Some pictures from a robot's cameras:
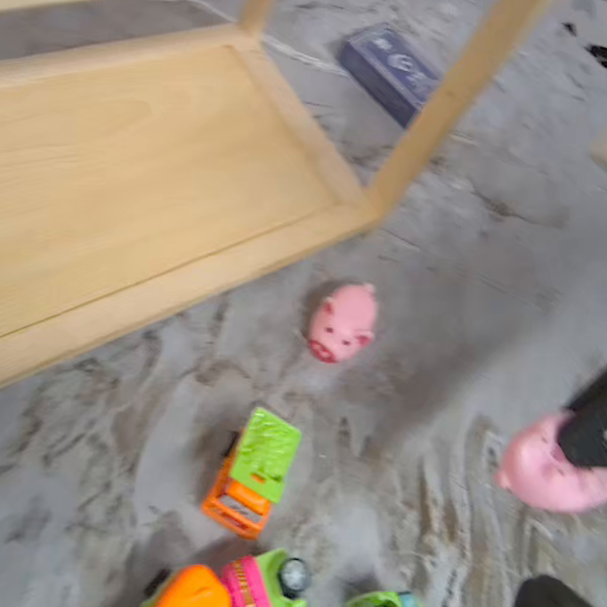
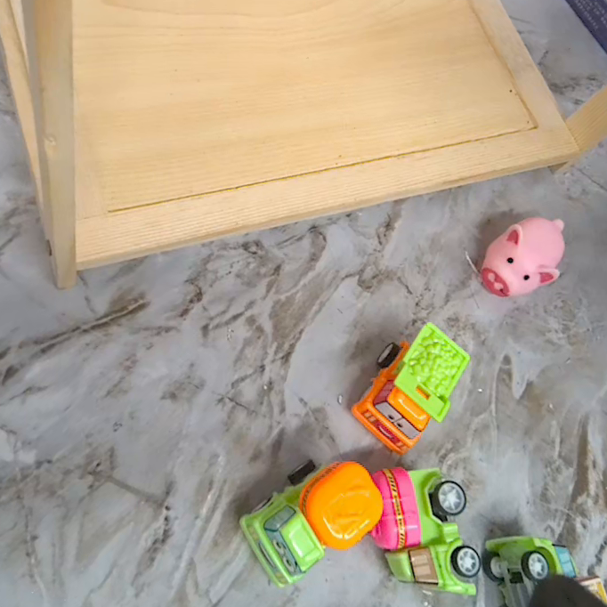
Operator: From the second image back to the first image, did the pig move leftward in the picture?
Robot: Yes.
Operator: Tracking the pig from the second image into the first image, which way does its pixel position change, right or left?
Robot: Left.
